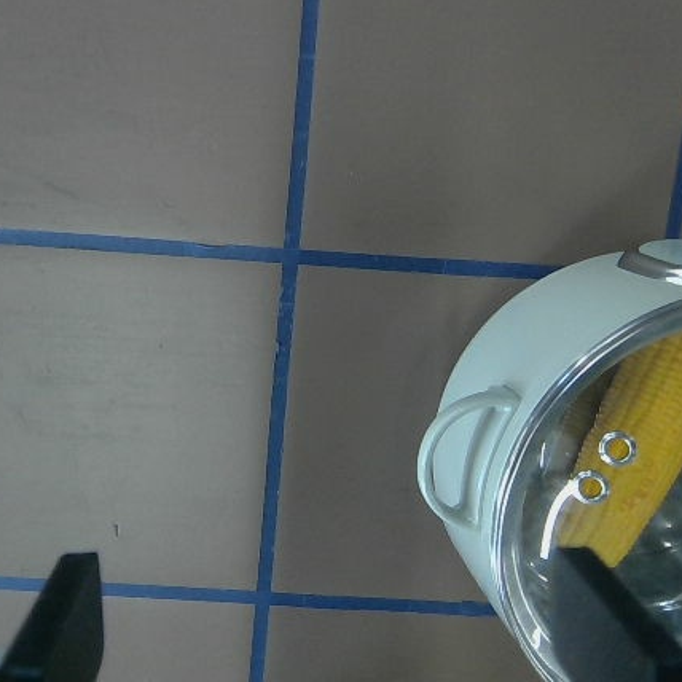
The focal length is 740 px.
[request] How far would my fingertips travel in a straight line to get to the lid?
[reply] 30.4 centimetres.
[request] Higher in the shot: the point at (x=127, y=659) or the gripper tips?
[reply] The gripper tips.
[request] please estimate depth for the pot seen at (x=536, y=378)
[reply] 35.7 centimetres.
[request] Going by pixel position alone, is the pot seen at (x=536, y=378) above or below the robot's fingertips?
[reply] Above.
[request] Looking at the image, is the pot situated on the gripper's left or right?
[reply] Right.
